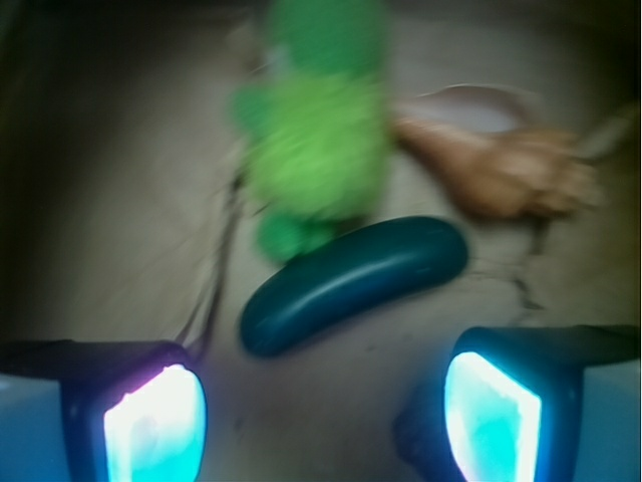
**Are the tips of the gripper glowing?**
Yes, both fingertips are lit up brightly.

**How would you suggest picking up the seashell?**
Gently, around its thicker middle.

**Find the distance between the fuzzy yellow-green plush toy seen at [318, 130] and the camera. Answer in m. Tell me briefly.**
Roughly 0.080 metres.

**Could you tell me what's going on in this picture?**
A gripper with two glowing fingertips is pointed at a few items on a dim, greyish-brown surface with dark crack-like lines. A smooth, dark teal elongated object lies in the middle, with a fuzzy green item behind it and a brown seashell off to the right. The image is a bit blurry and dark around the edges.

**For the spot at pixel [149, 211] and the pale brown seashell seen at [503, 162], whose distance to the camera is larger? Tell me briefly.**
Probably the spot at pixel [149, 211].

